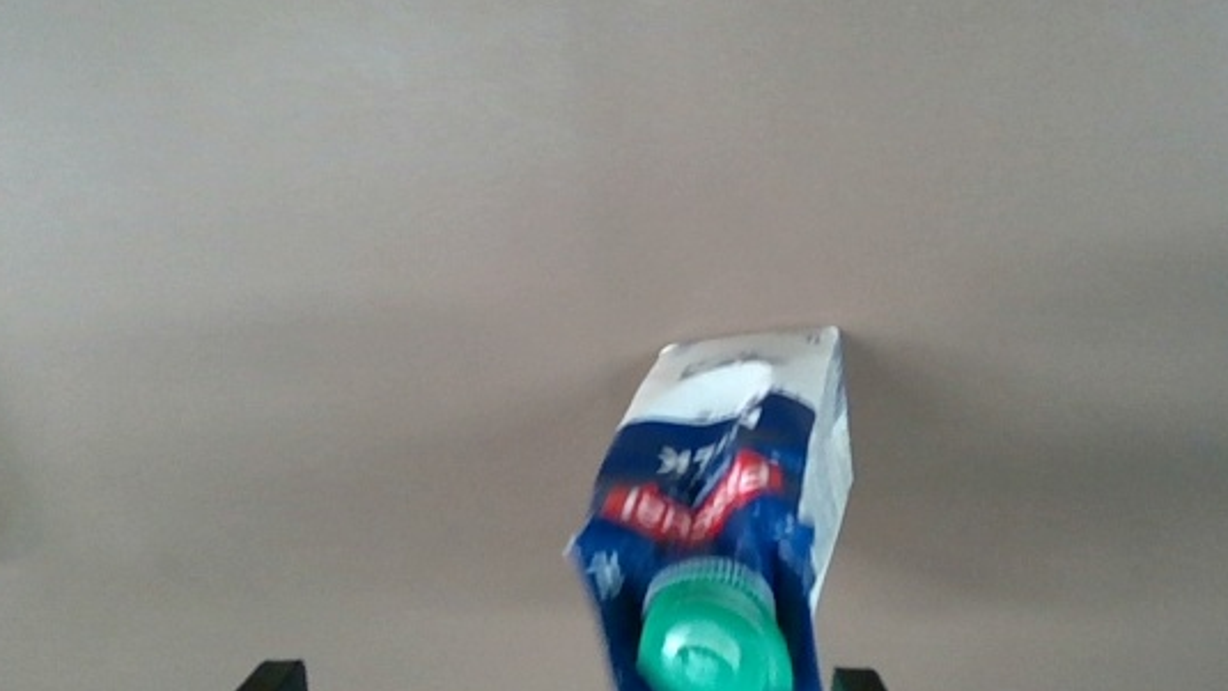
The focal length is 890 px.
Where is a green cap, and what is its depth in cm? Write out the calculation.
Location: (710, 655)
Opposite edges: (641, 637), (781, 637)
Size in pixels = 781 - 641 = 140 px
Physical size ~ 3.1 cm
Depth = focal length * physical size / size in pixels = 890 * 3.1 / 140 = 19.7 cm
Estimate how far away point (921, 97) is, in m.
0.336
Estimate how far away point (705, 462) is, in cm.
23.4
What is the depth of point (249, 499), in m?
0.461
